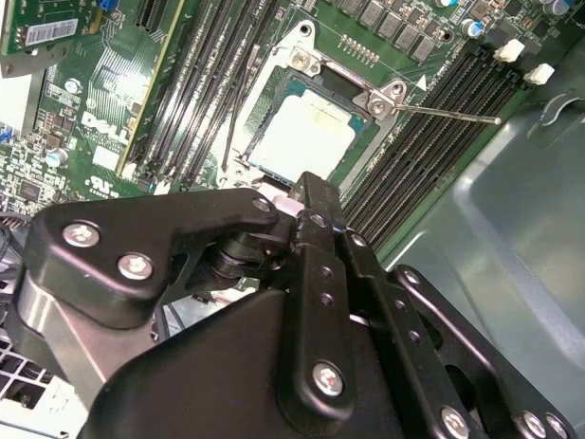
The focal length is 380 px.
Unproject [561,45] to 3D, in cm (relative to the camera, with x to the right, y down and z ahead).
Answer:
(13.5, -8.7, 18.7)

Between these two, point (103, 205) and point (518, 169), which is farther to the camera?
point (518, 169)

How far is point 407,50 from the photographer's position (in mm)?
187

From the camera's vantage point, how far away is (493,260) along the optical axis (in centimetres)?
17.8

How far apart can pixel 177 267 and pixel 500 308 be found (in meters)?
0.139

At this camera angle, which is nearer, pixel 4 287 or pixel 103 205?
pixel 103 205

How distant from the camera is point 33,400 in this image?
22.9 cm

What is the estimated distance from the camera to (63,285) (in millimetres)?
65

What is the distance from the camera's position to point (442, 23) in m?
0.181

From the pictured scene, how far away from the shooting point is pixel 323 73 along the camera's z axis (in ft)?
0.627

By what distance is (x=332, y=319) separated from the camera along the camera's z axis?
80mm

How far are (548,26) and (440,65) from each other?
2.06 inches

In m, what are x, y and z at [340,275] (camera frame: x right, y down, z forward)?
(0.013, 0.015, 0.098)

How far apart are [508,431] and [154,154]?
0.198m

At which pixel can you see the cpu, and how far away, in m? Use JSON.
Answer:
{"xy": [314, 132], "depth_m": 0.202}

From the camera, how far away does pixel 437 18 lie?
180 millimetres

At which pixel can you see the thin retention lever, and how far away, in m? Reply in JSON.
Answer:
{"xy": [449, 114], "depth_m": 0.197}

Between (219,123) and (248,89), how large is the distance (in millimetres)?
25

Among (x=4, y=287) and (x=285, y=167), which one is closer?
(x=285, y=167)
